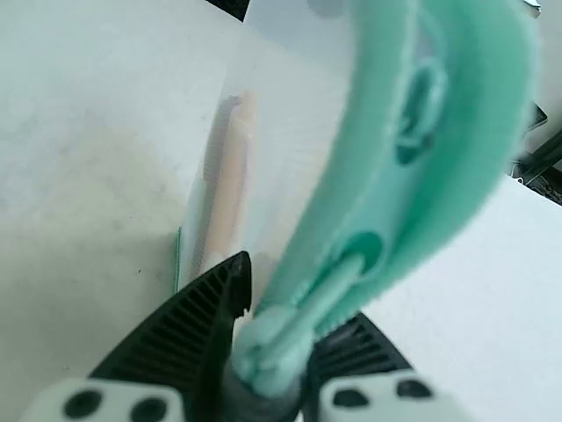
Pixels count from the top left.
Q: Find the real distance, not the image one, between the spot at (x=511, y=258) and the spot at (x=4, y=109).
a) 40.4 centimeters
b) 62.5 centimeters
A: a)
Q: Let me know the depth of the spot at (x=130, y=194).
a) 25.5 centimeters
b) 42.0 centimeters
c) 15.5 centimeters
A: a)
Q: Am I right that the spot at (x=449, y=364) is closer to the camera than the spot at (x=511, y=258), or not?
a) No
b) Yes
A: b)
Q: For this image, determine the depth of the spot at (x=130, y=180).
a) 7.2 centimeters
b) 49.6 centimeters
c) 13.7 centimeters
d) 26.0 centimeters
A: d)
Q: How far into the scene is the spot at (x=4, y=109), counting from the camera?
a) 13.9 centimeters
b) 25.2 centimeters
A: b)
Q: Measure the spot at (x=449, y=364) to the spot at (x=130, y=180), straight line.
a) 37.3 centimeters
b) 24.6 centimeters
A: b)
